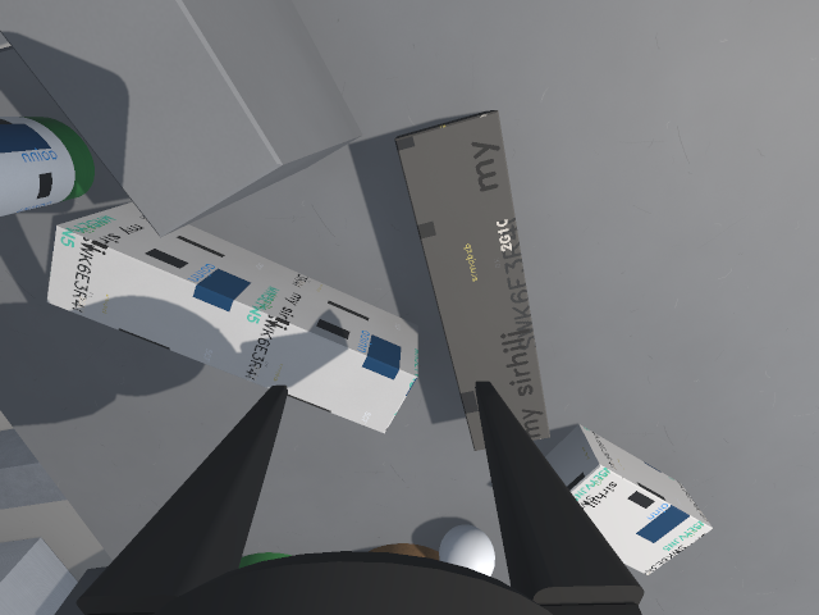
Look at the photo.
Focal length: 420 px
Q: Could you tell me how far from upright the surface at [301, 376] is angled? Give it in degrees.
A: 90 deg.
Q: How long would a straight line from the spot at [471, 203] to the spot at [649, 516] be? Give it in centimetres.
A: 24.1cm.
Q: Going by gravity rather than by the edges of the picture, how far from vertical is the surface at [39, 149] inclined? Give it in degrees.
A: 0 deg.
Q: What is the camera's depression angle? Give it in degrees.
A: 65 deg.
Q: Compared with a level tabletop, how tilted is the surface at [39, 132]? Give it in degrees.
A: 90 deg.
